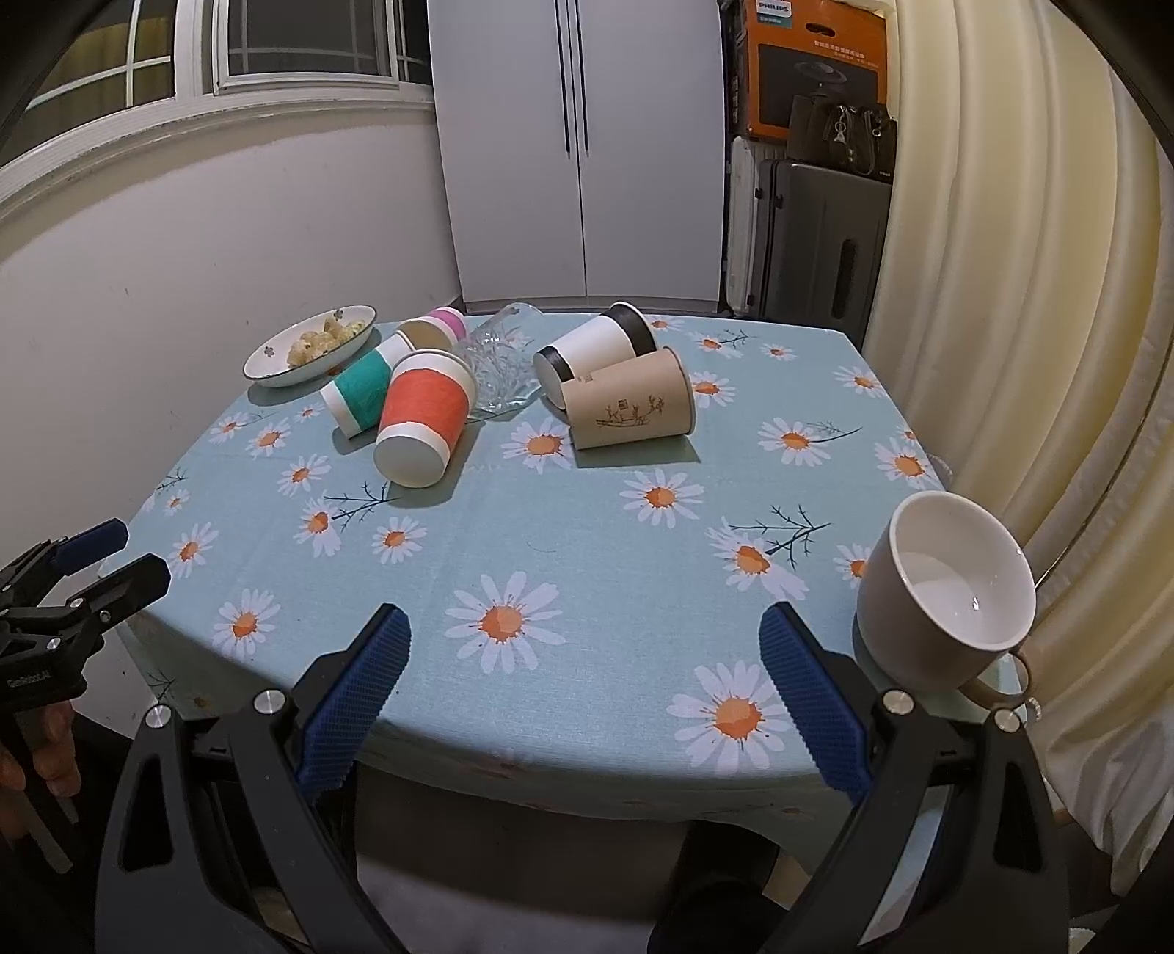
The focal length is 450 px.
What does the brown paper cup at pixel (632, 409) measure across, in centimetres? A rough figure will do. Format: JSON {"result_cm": 6}
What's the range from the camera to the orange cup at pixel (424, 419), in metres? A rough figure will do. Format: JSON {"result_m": 0.29}
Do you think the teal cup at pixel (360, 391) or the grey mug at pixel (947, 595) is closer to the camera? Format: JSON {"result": "grey mug"}
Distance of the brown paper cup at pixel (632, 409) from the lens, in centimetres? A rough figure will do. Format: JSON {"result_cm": 31}
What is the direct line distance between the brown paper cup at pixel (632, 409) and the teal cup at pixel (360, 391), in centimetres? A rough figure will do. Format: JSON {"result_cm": 23}
